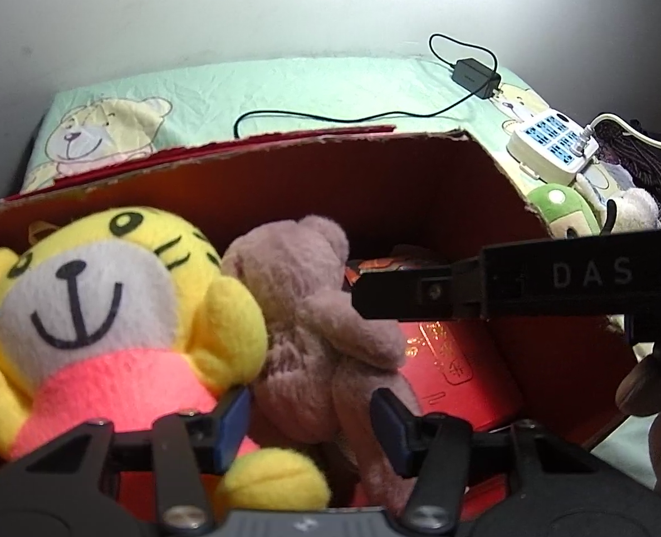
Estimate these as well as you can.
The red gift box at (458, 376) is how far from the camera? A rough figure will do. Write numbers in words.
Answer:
Twenty-three centimetres
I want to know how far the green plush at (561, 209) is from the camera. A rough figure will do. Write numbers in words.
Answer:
Thirty-one centimetres
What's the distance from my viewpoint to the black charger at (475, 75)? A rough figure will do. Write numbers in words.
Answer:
Fifty-six centimetres
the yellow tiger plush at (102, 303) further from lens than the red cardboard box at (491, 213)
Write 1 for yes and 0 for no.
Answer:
0
